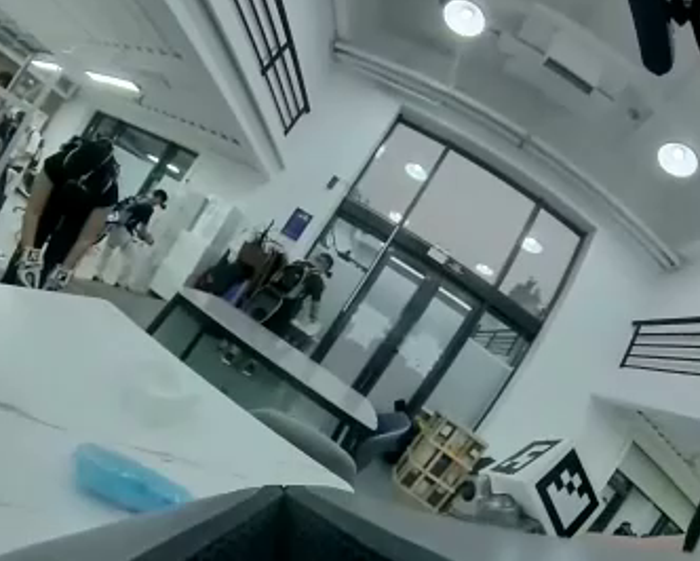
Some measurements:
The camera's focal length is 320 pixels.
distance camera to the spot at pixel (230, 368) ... 122 in.
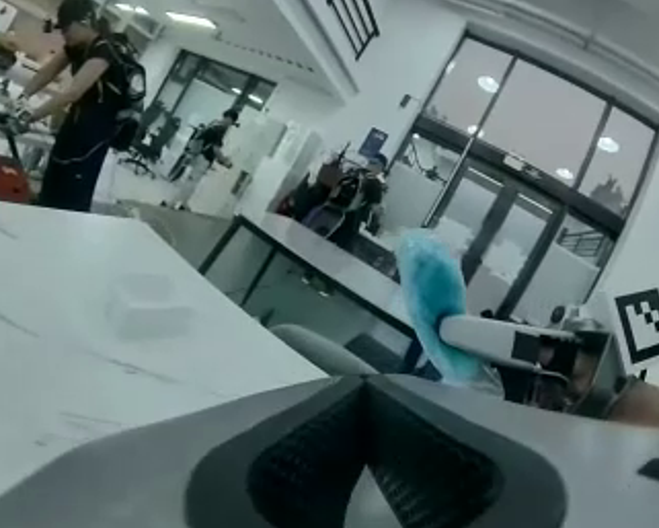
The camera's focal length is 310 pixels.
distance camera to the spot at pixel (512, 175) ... 151 in.
